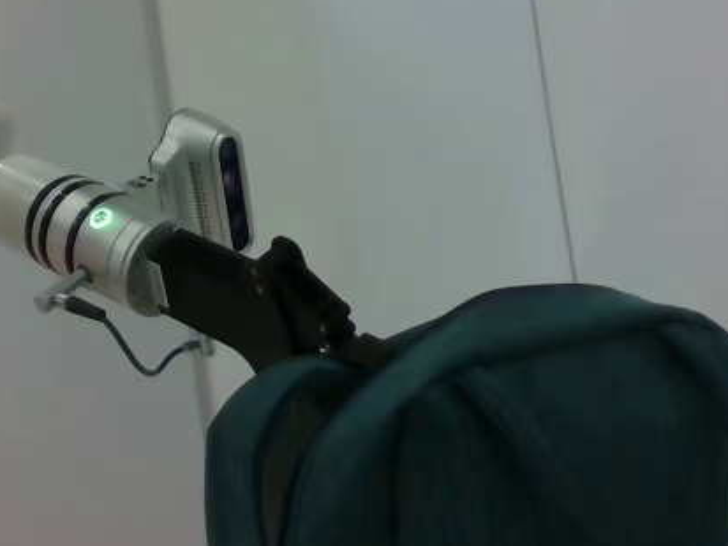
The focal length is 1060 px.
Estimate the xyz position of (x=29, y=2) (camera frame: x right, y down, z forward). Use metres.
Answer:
(-0.461, -0.373, 1.449)

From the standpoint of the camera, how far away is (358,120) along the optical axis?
1035 millimetres

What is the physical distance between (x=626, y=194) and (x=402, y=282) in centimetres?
29.9

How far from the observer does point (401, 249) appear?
996 millimetres

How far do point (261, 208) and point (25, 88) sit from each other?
42.4 centimetres

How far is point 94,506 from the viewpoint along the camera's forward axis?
4.705 ft

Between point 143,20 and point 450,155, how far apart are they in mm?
750

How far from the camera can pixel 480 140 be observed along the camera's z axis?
34.39 inches

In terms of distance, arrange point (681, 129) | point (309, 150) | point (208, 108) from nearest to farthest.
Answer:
point (681, 129) → point (309, 150) → point (208, 108)

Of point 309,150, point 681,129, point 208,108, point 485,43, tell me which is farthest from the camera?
point 208,108

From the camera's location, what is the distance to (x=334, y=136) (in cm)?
108.1

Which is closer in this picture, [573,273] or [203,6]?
[573,273]

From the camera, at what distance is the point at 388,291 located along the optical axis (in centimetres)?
102.4

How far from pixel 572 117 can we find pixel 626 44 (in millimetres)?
72

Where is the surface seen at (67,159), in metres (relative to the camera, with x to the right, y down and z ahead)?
(-0.407, -0.156, 1.449)

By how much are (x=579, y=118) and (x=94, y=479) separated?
92.6 cm

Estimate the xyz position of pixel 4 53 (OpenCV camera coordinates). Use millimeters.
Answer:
(-489, -299, 1431)

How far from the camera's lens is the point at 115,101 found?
147.7cm

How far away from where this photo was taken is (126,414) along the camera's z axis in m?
1.453

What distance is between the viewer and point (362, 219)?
1051 millimetres

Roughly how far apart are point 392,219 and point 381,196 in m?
0.027

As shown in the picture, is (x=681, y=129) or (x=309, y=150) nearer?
(x=681, y=129)

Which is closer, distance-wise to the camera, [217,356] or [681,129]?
[681,129]
